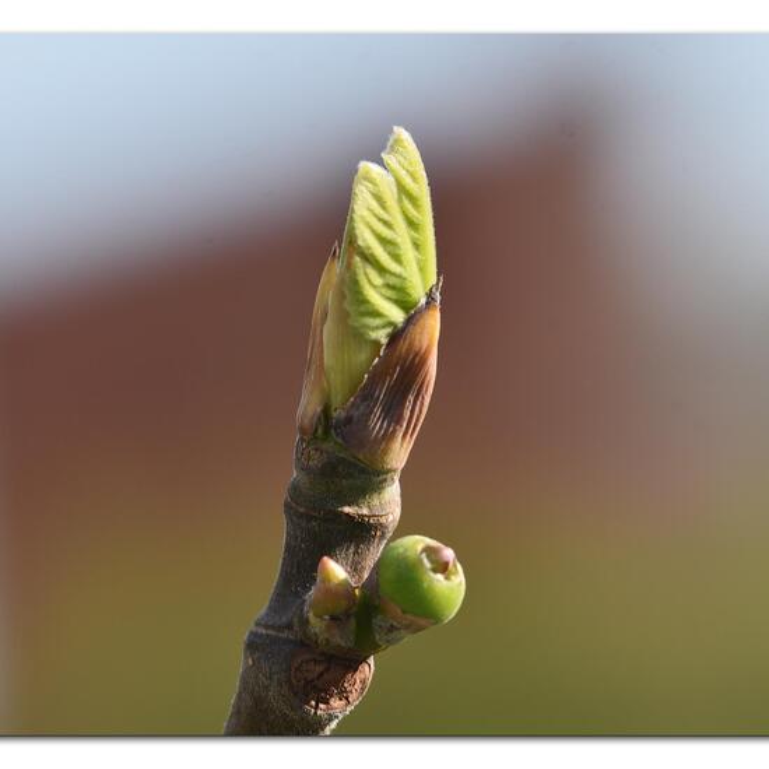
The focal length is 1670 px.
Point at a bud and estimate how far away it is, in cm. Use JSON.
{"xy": [371, 281], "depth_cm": 16.3}
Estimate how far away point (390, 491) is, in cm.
17.5
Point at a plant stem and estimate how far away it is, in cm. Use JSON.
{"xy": [276, 636], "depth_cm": 17.3}
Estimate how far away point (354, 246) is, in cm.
16.2
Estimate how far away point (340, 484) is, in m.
0.172
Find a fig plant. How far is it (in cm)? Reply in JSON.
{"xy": [355, 467], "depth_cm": 17.1}
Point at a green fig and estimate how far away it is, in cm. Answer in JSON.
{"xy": [420, 579], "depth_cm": 16.6}
